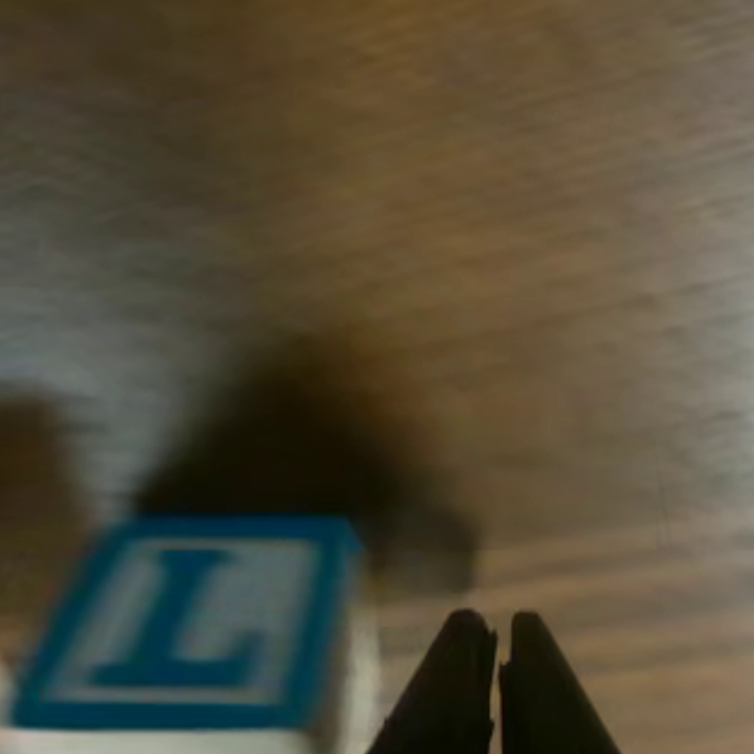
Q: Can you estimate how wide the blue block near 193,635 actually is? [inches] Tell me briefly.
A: Something like 1.2in.
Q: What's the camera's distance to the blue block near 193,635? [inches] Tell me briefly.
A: About 3.2in from the camera.
